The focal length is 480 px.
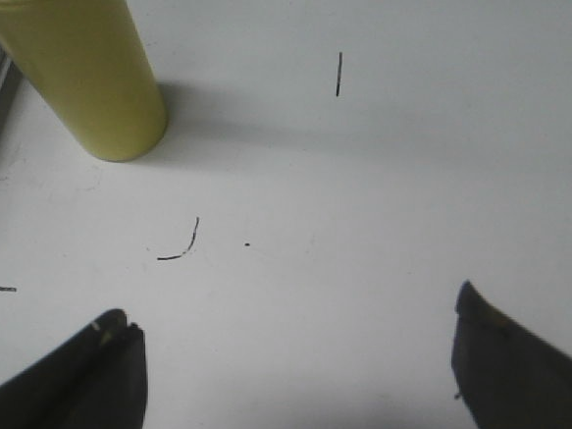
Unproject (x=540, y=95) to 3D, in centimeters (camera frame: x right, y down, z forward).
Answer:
(18.7, -8.7, 35.7)

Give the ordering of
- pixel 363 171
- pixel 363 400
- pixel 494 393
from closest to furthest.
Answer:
pixel 494 393 < pixel 363 400 < pixel 363 171

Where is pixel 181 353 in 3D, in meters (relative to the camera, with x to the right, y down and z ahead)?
(-0.061, 0.081, 0.285)

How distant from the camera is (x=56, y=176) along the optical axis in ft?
1.051

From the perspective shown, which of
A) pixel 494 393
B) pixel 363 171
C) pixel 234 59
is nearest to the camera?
pixel 494 393

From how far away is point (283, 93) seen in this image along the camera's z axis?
350 mm

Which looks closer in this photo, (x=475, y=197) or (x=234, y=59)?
(x=475, y=197)

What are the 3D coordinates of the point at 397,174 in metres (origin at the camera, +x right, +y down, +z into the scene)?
(0.077, -0.028, 0.331)

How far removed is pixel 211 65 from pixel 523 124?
23.0cm

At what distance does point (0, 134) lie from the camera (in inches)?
12.86

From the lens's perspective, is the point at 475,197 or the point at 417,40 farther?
the point at 417,40

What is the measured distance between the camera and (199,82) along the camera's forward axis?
35.0 centimetres

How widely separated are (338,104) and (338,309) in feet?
0.484

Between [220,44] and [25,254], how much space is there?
19.9 cm

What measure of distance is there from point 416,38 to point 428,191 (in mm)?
128

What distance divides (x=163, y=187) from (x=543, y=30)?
1.031ft

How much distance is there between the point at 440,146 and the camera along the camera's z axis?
0.340m

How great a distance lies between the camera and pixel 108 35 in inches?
9.04

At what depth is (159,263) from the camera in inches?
11.96

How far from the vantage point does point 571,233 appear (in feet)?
1.048

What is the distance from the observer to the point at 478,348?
0.102 metres

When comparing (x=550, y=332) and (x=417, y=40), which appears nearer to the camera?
(x=550, y=332)

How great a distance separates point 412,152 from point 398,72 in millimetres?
67
